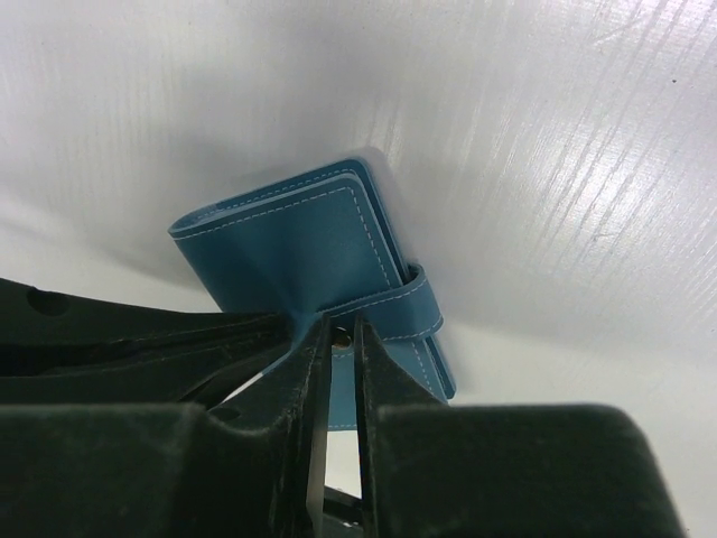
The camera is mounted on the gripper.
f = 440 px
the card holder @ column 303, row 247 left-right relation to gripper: left
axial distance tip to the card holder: 1.7 cm
